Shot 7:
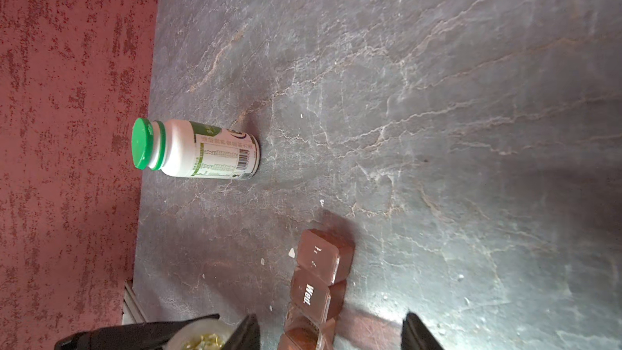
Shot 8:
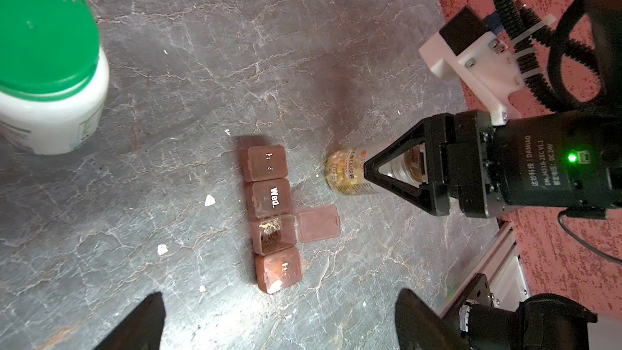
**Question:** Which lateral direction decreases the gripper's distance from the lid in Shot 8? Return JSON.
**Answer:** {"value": "left"}

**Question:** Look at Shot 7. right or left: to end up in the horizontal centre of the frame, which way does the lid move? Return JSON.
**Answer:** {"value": "right"}

